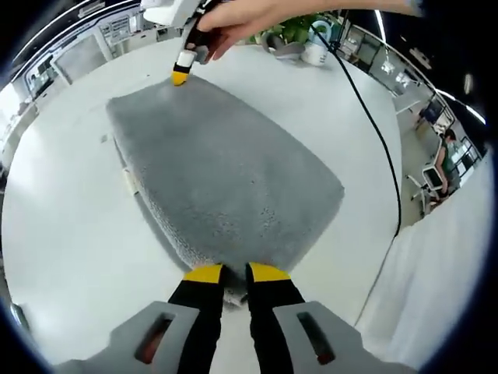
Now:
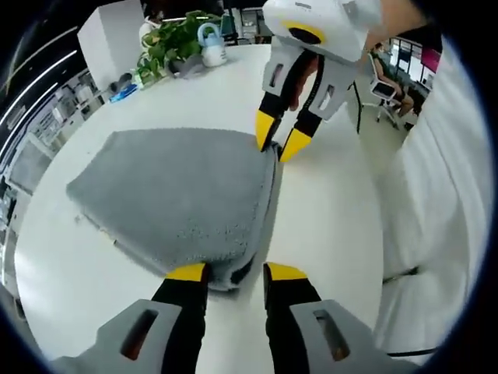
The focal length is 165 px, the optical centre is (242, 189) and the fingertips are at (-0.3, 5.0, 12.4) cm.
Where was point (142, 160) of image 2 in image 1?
[205, 121]
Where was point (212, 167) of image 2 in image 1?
[275, 175]
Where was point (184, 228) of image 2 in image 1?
[215, 216]
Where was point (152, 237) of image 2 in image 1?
[180, 210]
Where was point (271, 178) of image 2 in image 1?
[324, 216]
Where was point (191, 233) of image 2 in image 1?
[222, 227]
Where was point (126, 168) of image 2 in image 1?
[183, 119]
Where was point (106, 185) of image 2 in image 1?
[152, 125]
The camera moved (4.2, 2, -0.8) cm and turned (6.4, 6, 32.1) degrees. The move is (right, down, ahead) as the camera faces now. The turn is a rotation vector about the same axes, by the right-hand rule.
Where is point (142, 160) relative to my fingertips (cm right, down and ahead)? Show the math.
In image 1: (205, 121)
Lens distortion: too large to triangulate
Estimated depth ~ 20.1 cm
Right of the camera ~ -14.2 cm
Down from the camera ~ -4.0 cm
Offset = (right, down, depth) - fingertips = (-14.2, -4.0, 20.1) - (-0.3, 5.0, 12.4) = (-13.9, -9.0, 7.7) cm
Is that point where the fingertips would close? no
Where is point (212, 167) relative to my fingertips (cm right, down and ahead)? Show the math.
In image 1: (275, 175)
Lens distortion: small
Without the rotation = (275, 175) rotated by (-6.4, -6, -32.1) degrees = (251, 182)
Parallax in x = 251 - 212 = 39 px
Pixels from centre = 251 - 242 = 9 px
Depth = (focal length * move right - pixels from centre * move ahead) / parallax = (165 * 4.2 - 9 * (-0.8)) / 39 = (693 - (-7.2)) / 39 = 700.2 / 39 = 18.0 cm
Right of the camera = (x - centre x) * depth / focal length = (212 - 242) * 18.0 / 165 = -3.3 cm
Down from the camera = (y - centre y) * depth / focal length = (167 - 189) * 18.0 / 165 = -2.4 cm
Offset = (right, down, depth) - fingertips = (-3.3, -2.4, 18.0) - (-0.3, 5.0, 12.4) = (-3.0, -7.4, 5.6) cm
Is that point where the fingertips would close? no
